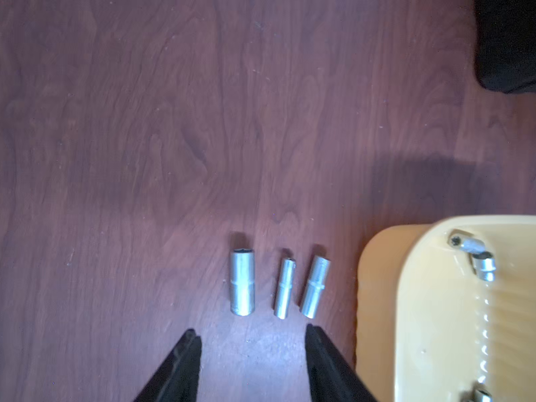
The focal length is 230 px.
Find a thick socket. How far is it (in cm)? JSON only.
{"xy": [243, 270], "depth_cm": 17.5}
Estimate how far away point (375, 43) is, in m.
0.209
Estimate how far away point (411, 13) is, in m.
0.214
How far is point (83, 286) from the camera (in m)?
0.177
